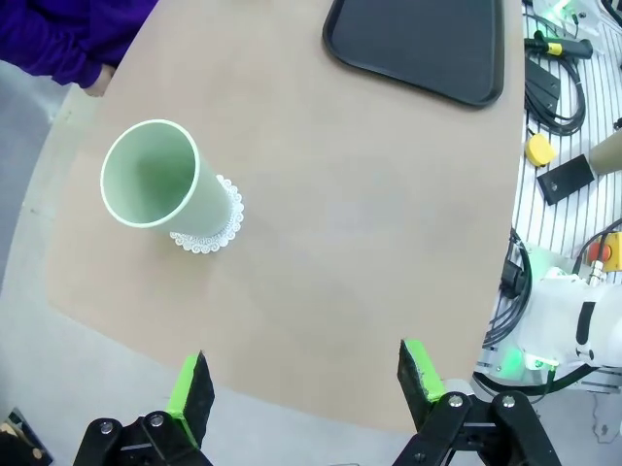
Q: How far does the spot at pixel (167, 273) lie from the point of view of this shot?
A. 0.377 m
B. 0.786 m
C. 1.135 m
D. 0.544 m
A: A
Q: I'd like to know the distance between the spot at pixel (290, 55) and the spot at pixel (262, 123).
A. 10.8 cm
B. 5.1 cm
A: A
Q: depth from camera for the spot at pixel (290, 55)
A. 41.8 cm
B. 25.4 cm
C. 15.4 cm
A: A
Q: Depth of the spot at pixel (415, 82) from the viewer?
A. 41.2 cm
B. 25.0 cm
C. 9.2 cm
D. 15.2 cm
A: A
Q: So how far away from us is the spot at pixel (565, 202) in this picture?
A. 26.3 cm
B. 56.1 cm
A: B
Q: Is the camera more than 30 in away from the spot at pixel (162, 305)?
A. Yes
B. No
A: B
